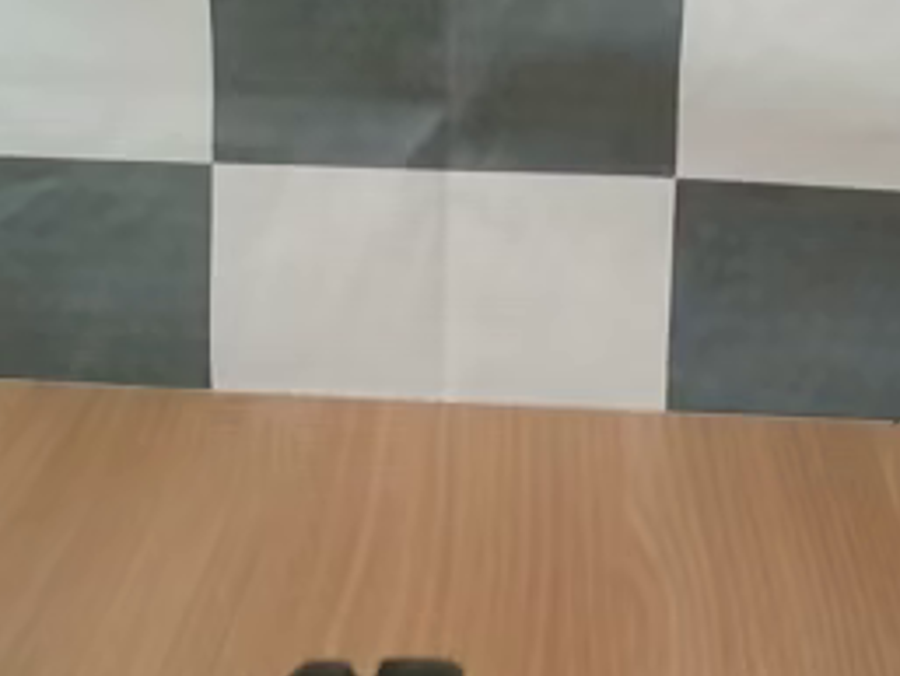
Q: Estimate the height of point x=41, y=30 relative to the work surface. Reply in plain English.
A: It's 0.09 m up.
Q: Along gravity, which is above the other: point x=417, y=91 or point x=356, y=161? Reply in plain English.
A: It's point x=417, y=91.
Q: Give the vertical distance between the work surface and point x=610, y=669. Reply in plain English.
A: Its height is 0.00 m.
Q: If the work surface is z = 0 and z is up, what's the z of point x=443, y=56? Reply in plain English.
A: It's 0.09 m up.
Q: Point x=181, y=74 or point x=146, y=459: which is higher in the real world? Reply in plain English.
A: Point x=181, y=74 is higher.
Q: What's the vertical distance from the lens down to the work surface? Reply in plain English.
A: The camera is at 0.24 m.
